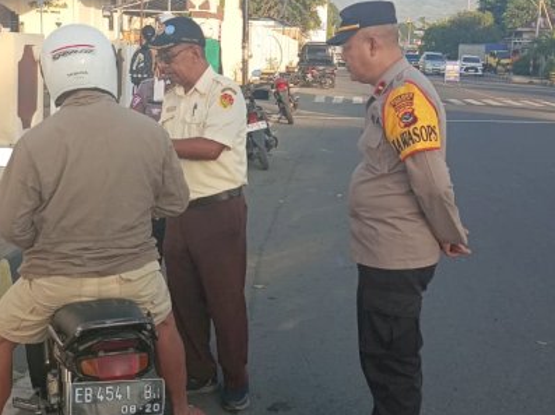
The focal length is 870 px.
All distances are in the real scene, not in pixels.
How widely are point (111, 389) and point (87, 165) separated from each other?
2.41 feet

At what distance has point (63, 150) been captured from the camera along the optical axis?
2.85m

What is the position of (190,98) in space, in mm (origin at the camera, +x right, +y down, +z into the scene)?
(-399, -502, 3999)

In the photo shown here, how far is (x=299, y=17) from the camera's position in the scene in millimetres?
72713

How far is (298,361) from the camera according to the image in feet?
15.5

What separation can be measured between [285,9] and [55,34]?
68.4 m

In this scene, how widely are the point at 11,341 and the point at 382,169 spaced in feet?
4.90

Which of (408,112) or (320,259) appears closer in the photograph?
(408,112)

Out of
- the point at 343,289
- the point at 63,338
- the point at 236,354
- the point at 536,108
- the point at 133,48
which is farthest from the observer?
the point at 536,108

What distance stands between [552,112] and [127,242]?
24464 mm

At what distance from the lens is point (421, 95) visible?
305 centimetres

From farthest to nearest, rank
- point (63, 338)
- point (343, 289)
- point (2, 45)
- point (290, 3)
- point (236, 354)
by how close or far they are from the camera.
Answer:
1. point (290, 3)
2. point (2, 45)
3. point (343, 289)
4. point (236, 354)
5. point (63, 338)

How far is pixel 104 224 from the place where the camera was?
2.96 metres

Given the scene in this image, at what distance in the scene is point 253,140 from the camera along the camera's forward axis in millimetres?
11832

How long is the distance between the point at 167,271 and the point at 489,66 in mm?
74850

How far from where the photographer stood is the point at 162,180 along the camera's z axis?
313 cm

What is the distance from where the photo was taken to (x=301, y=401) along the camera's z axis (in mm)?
4180

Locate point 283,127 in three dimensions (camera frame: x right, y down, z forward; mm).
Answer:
(114, -1685, 18433)

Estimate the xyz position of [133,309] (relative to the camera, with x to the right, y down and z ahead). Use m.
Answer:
(-0.48, 0.34, 2.89)

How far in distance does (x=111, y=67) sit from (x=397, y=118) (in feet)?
3.35

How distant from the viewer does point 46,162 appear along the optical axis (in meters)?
2.85

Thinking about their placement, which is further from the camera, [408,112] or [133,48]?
[133,48]
